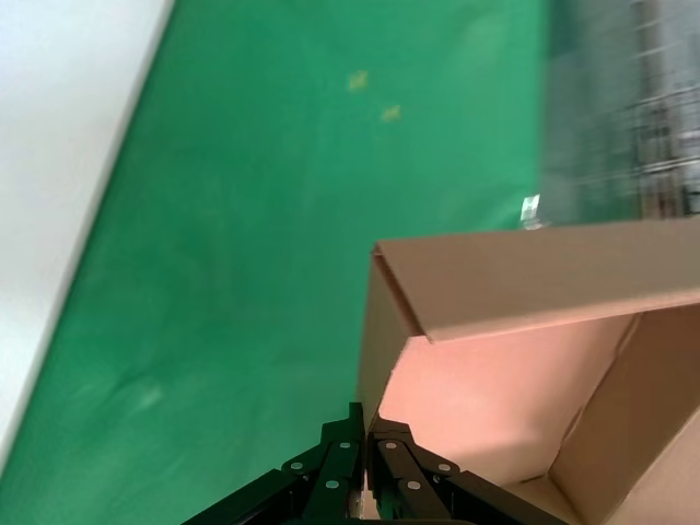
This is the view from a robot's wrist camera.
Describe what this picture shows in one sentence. A black gripper is at the edge of an open, empty-looking cardboard box, with a smooth green surface behind it, a white area on the left and a blurry grey background at the top right.
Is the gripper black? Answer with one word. Yes
Which sits further from the lens, the green cloth at (241,241) or the surface at (148,427)? Tell me briefly. Farther: the green cloth at (241,241)
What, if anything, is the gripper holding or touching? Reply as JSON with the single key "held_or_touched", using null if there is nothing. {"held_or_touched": "cardboard box"}
